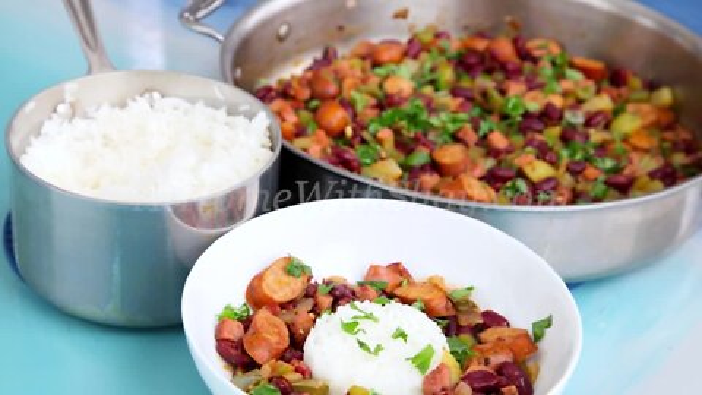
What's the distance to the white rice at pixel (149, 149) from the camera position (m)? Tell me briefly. The distance between the lens and the white rice at pixel (149, 149) is 0.997 m.
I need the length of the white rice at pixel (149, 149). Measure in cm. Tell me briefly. The actual length of the white rice at pixel (149, 149) is close to 14.5 cm.
